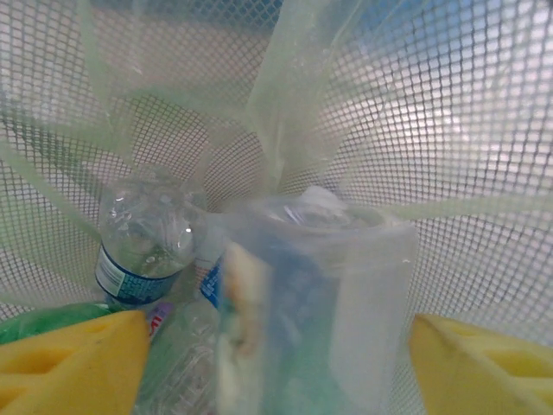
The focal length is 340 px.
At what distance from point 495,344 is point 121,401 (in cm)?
8.7

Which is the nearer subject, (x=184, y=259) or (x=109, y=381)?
(x=109, y=381)

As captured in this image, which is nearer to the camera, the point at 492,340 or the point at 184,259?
the point at 492,340

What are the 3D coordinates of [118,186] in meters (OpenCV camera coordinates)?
(-0.089, -0.012, 0.193)

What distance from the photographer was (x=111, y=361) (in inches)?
2.98

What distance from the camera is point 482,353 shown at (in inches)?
2.71

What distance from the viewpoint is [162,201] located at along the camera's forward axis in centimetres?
19.5

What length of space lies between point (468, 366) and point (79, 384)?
0.251ft

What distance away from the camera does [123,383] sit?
0.268 feet

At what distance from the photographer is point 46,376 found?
0.197ft

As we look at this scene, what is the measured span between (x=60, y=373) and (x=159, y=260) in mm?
138

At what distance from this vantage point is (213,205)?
0.215 m

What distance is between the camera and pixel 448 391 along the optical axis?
76mm

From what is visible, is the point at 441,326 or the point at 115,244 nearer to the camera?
the point at 441,326

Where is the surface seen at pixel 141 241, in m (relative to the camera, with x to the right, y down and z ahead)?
(-0.076, 0.019, 0.192)

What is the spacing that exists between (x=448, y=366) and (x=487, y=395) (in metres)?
0.013

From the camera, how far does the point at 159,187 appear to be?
19.8 centimetres

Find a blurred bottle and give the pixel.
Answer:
[346, 285]
